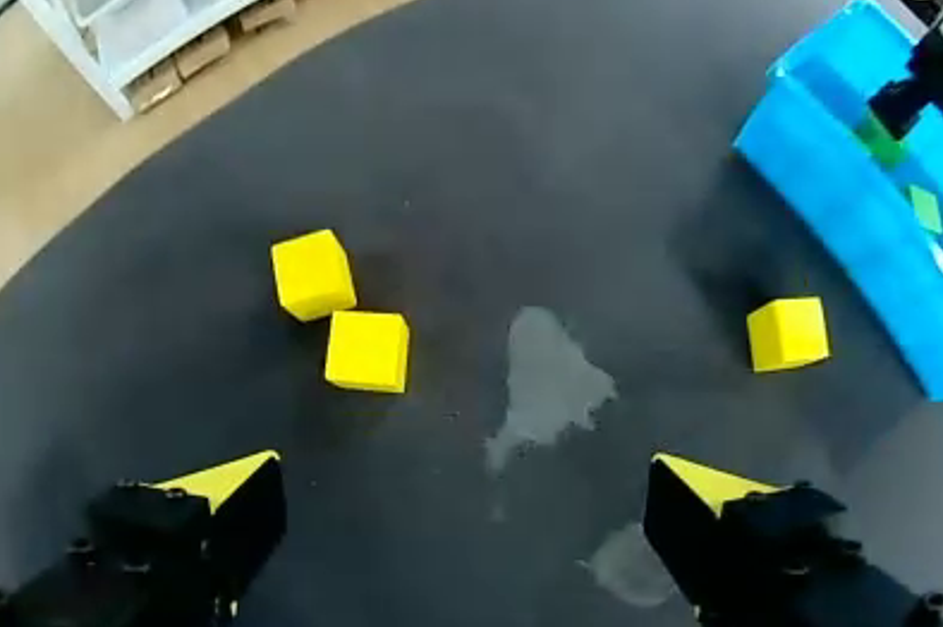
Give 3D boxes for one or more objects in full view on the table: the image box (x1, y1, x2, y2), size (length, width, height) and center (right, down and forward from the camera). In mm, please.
- yellow cube: [747, 297, 831, 373]; [34, 32, 31]; [158, 16, 220] mm

